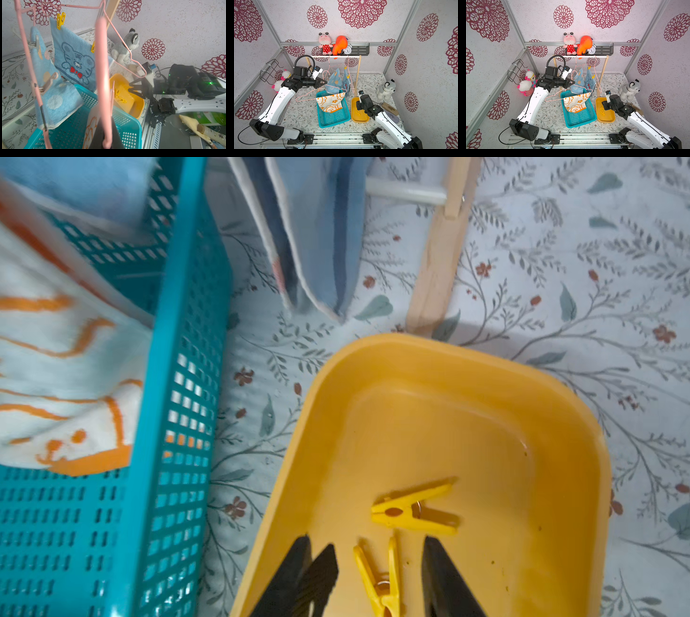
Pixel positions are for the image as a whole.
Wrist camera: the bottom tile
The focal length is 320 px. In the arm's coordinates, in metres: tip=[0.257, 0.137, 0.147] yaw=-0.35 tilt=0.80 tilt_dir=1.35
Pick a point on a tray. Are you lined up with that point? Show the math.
Tray: at (555, 443)
Going straight down, the gripper lands at: (391, 522)
Error right in the picture ≈ 0.104 m
Error up in the picture ≈ 0.047 m
Picture right, in the arm's axes = (cos(yaw), sin(yaw)) = (cos(-0.35), sin(-0.35)) = (0.939, -0.343)
Picture up, in the arm's axes = (-sin(yaw), cos(yaw)) = (0.343, 0.939)
Move = error right × picture right + error up × picture up = 0.104 × (0.939, -0.343) + 0.047 × (0.343, 0.939) = (0.114, 0.008) m
Target = tip + move = (0.257, 0.137) + (0.114, 0.008) = (0.371, 0.145) m
Length of the move = √(0.114² + 0.008²) = 0.114 m
Lined up (within 0.02 m)? 0.114 ≥ 0.02, so no
